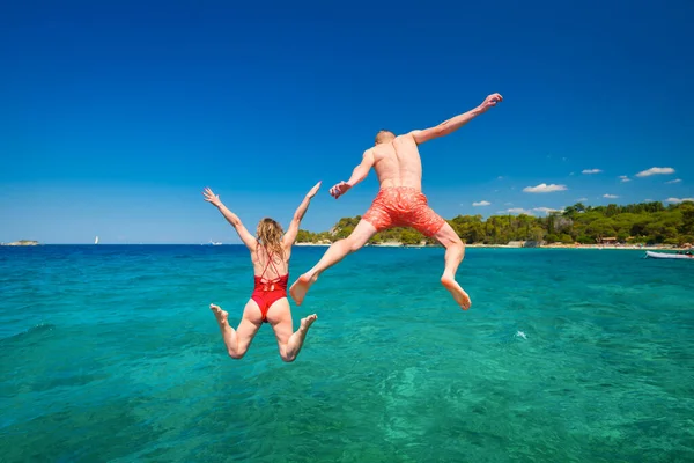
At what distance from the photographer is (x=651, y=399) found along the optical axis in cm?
835

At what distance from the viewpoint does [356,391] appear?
8.98m

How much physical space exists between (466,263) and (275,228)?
198 feet

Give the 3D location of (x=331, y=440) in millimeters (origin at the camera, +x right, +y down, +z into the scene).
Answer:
(-268, 3584, 6801)

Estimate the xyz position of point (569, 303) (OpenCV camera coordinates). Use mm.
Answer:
(11934, 3875, 21234)

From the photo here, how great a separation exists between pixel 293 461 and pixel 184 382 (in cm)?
473

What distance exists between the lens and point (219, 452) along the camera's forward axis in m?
6.46

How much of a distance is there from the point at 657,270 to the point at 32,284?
192ft

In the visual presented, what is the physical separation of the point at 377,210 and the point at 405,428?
446cm

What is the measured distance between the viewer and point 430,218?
516 centimetres

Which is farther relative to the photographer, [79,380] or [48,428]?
[79,380]

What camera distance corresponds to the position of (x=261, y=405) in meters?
8.24

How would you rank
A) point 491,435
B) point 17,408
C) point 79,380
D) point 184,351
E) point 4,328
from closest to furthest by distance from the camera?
point 491,435 → point 17,408 → point 79,380 → point 184,351 → point 4,328

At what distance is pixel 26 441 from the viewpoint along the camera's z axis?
680cm

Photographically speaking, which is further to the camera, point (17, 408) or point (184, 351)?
point (184, 351)

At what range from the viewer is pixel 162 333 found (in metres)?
15.1

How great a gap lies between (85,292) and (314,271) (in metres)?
27.3

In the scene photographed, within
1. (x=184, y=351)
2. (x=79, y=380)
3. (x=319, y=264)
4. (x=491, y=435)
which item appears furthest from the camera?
(x=184, y=351)

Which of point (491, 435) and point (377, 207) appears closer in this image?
point (377, 207)

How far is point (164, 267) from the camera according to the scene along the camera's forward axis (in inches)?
1976

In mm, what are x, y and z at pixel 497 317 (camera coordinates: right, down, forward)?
(6787, 3874, 17812)

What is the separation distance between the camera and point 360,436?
22.7ft

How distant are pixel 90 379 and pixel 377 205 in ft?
30.3
